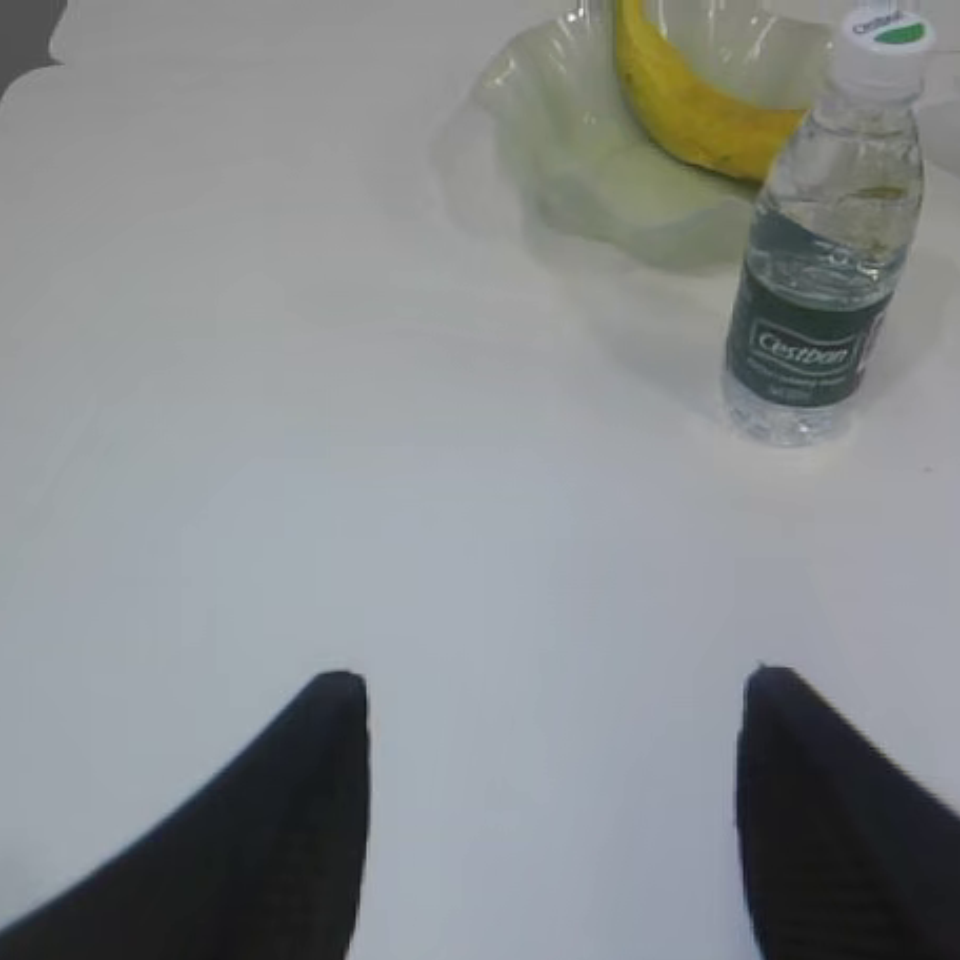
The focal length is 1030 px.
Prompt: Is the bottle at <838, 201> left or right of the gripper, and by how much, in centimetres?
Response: 10.5 cm to the right.

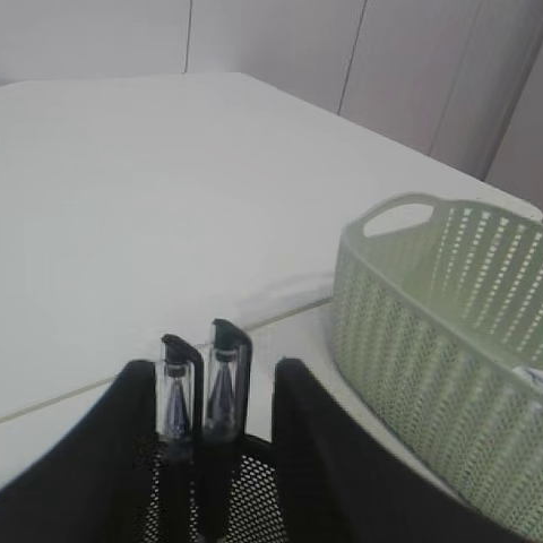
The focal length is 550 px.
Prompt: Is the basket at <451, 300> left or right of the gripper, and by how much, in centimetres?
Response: 17.7 cm to the right.

